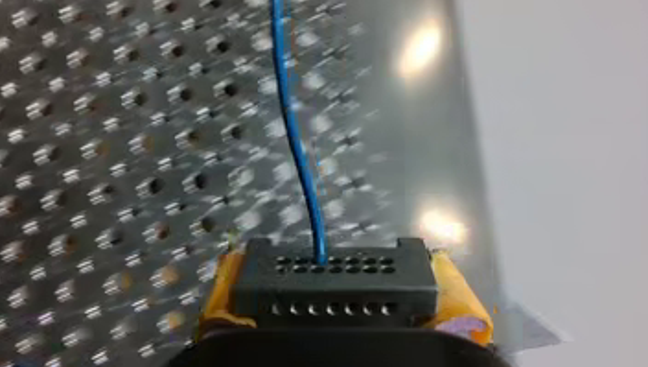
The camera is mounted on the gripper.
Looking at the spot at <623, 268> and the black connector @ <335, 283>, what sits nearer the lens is the black connector @ <335, 283>.
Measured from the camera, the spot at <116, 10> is 24.7 centimeters away.
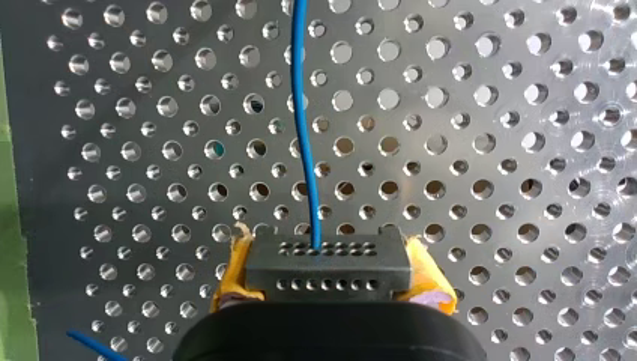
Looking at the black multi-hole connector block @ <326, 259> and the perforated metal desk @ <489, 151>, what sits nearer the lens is the black multi-hole connector block.
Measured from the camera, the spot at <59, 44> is 20.6 centimeters away.
